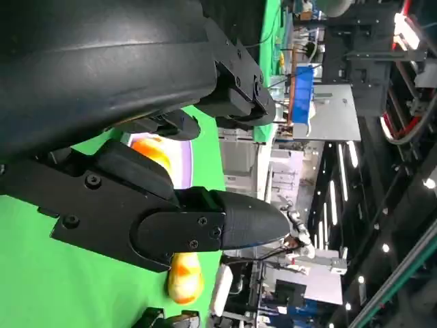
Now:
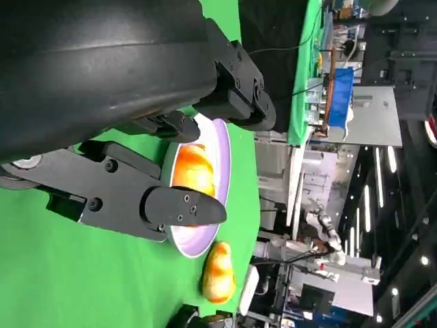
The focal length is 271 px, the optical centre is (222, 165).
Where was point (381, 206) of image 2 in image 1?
[345, 200]
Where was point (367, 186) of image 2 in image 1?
[332, 181]
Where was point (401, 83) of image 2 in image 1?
[357, 82]
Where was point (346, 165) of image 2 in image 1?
[312, 162]
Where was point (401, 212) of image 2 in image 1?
[364, 204]
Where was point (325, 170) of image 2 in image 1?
[293, 168]
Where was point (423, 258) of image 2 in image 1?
[385, 246]
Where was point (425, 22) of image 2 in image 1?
[375, 25]
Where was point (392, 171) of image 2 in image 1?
[354, 166]
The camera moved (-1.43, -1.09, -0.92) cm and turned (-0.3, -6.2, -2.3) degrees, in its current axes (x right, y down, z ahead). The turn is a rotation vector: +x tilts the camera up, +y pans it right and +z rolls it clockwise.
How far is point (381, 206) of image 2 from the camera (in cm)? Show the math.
In image 1: (345, 200)
Lens distortion: small
Without the rotation = (345, 200) rotated by (0.3, 6.2, 2.3) degrees = (381, 206)
Shift in x = 381 − 381 = 0 px, too small to triangulate
Depth ≈ 529.5 cm
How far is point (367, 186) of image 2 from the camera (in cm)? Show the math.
In image 1: (332, 181)
Lens distortion: small
Without the rotation = (332, 181) rotated by (0.3, 6.2, 2.3) degrees = (367, 186)
Shift in x = 367 − 367 = 0 px, too small to triangulate
Depth ≈ 578.7 cm
